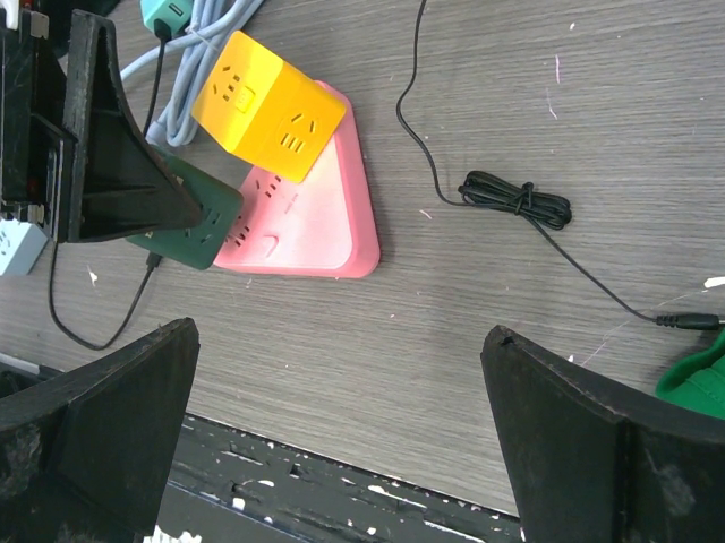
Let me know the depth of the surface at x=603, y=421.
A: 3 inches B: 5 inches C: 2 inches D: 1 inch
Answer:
A
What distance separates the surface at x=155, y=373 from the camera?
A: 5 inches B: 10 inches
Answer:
A
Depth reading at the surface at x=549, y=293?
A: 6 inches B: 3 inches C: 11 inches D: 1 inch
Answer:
C
